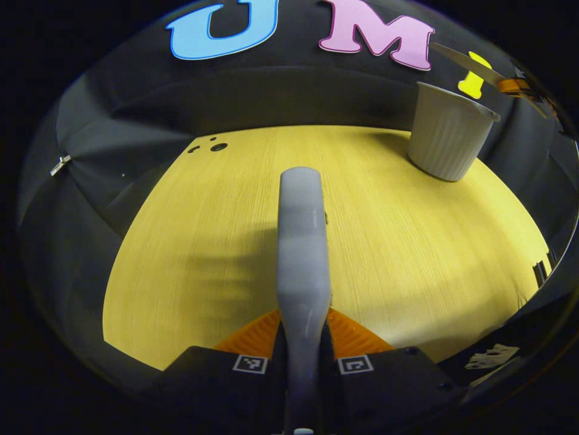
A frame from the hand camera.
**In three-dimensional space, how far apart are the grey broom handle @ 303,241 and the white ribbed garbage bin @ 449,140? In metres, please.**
0.440 m.

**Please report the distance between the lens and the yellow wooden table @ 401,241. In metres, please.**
0.262 m.

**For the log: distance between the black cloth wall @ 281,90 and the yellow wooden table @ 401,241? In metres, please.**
0.543 m.

